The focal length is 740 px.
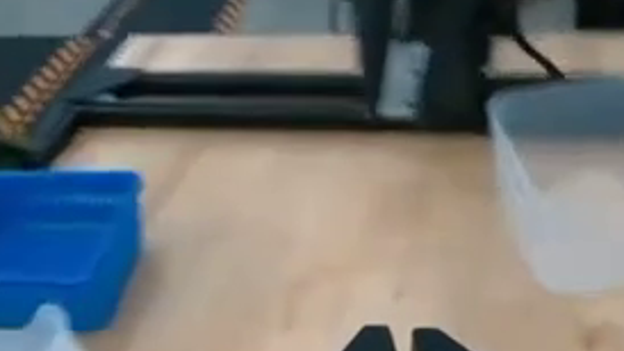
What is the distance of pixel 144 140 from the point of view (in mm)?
700

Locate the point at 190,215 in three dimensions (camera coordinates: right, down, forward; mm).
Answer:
(-98, 33, 602)

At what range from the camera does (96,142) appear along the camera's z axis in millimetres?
707

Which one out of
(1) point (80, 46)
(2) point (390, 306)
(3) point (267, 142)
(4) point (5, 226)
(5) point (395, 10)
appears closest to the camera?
(5) point (395, 10)

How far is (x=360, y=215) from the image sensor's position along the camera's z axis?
1.884ft

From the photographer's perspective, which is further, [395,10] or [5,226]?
[5,226]

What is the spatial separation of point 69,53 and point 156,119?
2141 mm

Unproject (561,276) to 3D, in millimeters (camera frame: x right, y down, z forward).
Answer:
(171, 69, 496)

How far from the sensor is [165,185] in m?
0.640

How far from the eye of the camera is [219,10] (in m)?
2.606

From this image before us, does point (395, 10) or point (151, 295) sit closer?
point (395, 10)

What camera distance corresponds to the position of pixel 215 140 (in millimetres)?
685

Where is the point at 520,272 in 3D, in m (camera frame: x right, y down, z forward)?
(0.145, 0.067, 0.506)

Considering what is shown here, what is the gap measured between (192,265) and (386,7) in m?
0.291

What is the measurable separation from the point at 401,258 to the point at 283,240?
0.093 metres

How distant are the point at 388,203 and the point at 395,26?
10.38 inches

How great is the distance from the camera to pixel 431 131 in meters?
0.650

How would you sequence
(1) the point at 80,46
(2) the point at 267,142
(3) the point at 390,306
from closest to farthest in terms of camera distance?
(3) the point at 390,306, (2) the point at 267,142, (1) the point at 80,46

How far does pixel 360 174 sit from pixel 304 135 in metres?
0.080

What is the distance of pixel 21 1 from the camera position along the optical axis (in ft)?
10.299

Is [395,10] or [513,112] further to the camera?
[513,112]

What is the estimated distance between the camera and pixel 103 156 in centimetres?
68.8

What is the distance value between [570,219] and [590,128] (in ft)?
0.305
